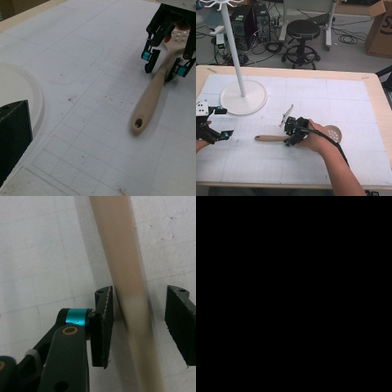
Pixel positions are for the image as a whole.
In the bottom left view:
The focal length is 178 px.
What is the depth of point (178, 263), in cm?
11.1
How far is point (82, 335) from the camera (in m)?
0.058
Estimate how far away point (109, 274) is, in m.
0.111
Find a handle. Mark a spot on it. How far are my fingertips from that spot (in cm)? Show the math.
Where the fingertips would meet: pixel (135, 304), depth ≈ 11.2 cm
Handle: pixel (120, 257), depth ≈ 8.9 cm
Forward = object depth − fingertip depth = 8.9 − 11.2 = -2.3 cm
Right of the fingertips ≈ -0.9 cm
Down from the fingertips ≈ -2.5 cm
Distance = √(forward² + right² + down²) = √((-2.3)² + (-0.9)² + (-2.5)²) = 3.5 cm
